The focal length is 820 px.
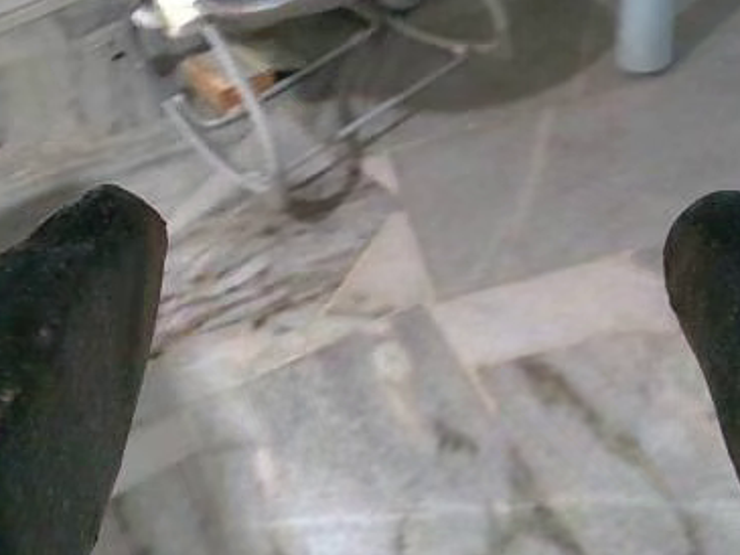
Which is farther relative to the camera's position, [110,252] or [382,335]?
[382,335]

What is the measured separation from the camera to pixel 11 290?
0.072 m

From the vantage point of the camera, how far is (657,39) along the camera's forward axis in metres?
1.205

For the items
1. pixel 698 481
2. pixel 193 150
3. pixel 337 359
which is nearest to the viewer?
pixel 698 481

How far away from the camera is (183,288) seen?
1142mm

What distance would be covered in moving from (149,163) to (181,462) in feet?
1.857

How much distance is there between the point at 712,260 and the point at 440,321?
3.078 ft

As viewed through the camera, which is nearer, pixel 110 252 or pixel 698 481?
pixel 110 252

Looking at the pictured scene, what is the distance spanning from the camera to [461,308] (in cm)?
103.2

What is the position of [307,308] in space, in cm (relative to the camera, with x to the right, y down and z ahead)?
(-8.2, 4.0, 107.7)

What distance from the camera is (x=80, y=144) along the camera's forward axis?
1408 mm

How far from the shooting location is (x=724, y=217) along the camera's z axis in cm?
9.3

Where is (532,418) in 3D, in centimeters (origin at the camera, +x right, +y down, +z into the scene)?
(17.9, 15.4, 92.3)

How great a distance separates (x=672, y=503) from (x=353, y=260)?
49.3 cm

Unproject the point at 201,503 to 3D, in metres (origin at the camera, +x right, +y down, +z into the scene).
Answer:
(-0.186, 0.247, 0.930)

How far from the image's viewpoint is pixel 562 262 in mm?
1050

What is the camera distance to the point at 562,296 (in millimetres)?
1015

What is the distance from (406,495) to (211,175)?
2.059 ft

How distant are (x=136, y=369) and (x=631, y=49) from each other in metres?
1.263

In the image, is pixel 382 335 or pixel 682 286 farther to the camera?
pixel 382 335

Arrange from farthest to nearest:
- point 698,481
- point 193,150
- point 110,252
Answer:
point 193,150 → point 698,481 → point 110,252

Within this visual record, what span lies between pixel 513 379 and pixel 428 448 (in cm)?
12.8

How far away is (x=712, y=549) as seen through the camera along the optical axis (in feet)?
2.644
